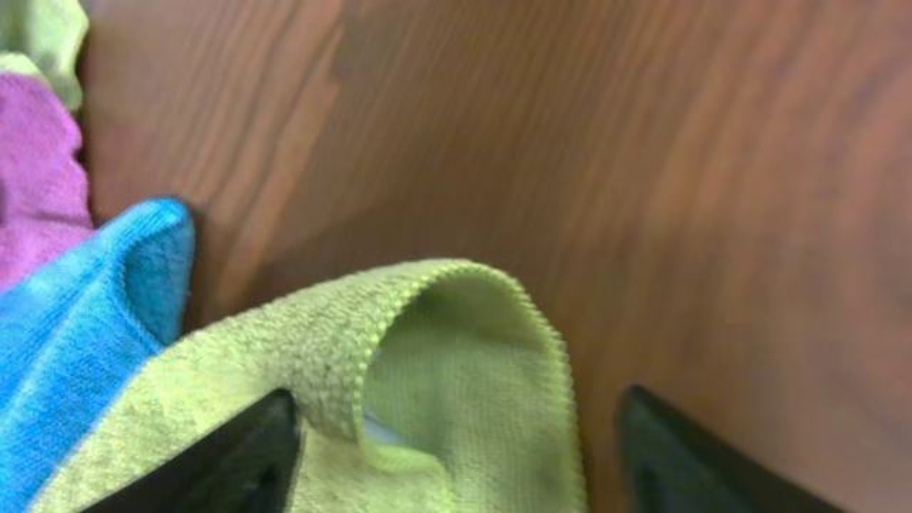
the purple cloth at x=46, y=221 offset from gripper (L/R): left: 20.7 centimeters
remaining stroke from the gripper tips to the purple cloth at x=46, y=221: 14.5 centimeters
